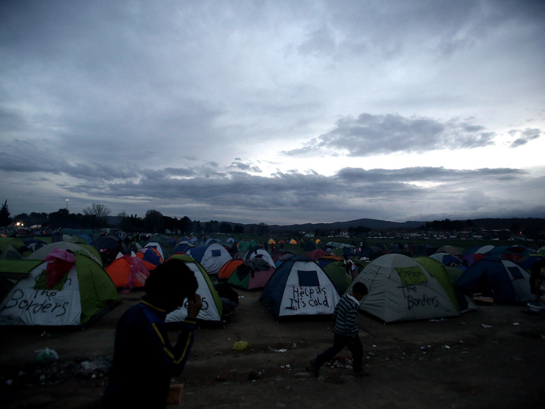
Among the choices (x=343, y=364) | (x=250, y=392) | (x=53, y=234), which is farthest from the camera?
(x=53, y=234)

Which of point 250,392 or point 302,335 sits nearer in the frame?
point 250,392

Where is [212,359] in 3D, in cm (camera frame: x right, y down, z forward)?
(-132, 344, 634)

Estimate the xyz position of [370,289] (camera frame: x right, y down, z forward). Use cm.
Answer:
(332, 290, 985)

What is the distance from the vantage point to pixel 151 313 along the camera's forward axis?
202 centimetres

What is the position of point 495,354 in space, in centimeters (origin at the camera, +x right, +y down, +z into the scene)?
(536, 362, 701)

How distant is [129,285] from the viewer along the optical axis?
1262cm

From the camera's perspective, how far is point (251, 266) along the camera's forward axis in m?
13.5

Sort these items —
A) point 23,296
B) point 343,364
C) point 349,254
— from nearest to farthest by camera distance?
point 343,364
point 23,296
point 349,254

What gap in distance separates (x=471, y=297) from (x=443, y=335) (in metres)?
5.81

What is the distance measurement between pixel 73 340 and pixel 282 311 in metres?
5.58

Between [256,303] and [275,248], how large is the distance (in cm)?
2347

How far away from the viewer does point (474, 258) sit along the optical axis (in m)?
20.6

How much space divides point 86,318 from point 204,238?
30.5 metres

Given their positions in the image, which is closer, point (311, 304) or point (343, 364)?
point (343, 364)

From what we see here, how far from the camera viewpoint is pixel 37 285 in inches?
294

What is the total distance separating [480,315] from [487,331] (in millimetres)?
1825

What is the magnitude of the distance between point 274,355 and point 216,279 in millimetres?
10553

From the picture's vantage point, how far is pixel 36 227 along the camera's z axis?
5136cm

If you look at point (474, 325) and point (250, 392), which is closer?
point (250, 392)

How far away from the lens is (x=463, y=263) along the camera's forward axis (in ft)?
61.8

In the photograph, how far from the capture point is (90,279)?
8383 millimetres

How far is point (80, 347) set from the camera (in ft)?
21.9
